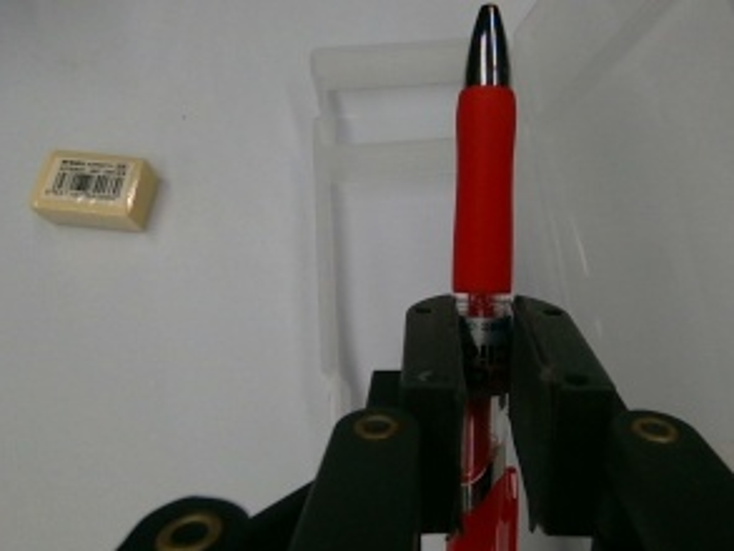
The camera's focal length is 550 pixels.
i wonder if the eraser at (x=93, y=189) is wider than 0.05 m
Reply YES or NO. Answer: NO
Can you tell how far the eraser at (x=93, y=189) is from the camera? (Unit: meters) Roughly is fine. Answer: Somewhere near 0.17 m.
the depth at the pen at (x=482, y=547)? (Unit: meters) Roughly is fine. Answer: The pen at (x=482, y=547) sits about 0.09 m away.
